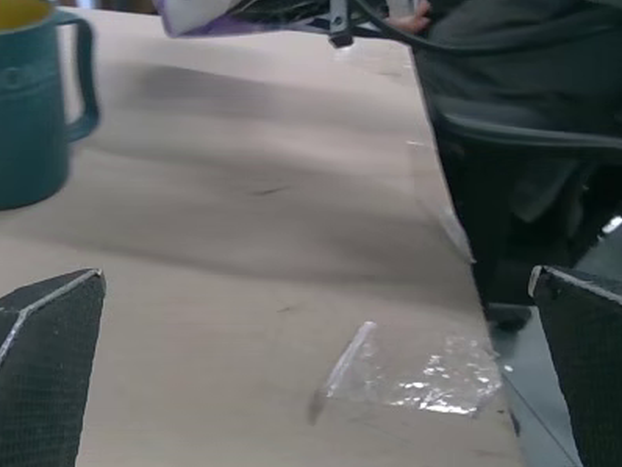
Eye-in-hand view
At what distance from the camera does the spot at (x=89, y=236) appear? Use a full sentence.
The spot at (x=89, y=236) appears at a camera distance of 11.5 inches.

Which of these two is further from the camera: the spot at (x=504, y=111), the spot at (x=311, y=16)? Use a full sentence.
Between the spot at (x=504, y=111) and the spot at (x=311, y=16), the one lying at greater depth is the spot at (x=504, y=111).

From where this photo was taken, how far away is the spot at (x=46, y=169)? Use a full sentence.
The distance from the camera to the spot at (x=46, y=169) is 12.0 inches.

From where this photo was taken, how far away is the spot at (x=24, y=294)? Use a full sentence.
Looking through the camera, the spot at (x=24, y=294) is about 3.0 inches away.

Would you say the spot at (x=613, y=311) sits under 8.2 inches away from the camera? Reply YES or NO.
YES

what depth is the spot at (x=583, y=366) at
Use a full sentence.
The distance between the lens and the spot at (x=583, y=366) is 3.4 inches.

